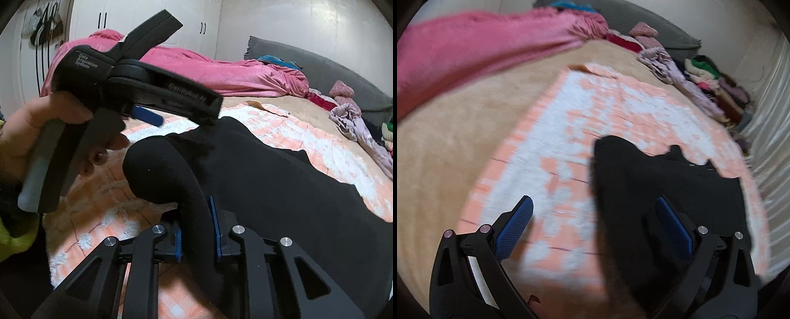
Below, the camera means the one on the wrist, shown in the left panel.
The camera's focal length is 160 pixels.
measured depth of the black garment seen at [263, 176]:
162 mm
depth separation the spot at pixel [147, 83] to the spot at pixel [260, 118]:
311 mm
greater camera distance (the spot at pixel [316, 117], the spot at pixel [176, 241]):
the spot at pixel [316, 117]
